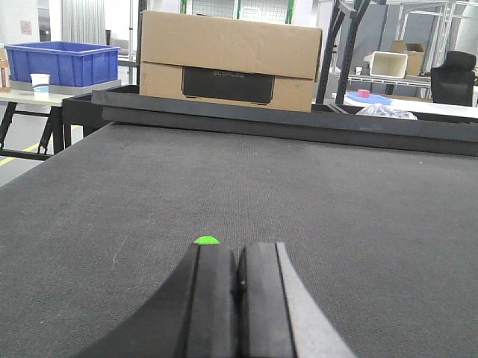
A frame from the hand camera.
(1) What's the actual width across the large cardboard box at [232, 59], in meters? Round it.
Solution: around 0.21m
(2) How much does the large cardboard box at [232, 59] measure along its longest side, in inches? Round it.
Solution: around 18in
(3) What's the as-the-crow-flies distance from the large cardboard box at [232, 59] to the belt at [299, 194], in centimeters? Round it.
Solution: around 46cm
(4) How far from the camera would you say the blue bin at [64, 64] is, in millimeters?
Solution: around 1468mm
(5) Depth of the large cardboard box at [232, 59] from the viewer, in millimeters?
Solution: around 944mm
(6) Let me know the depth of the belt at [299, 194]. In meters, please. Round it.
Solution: around 0.62m
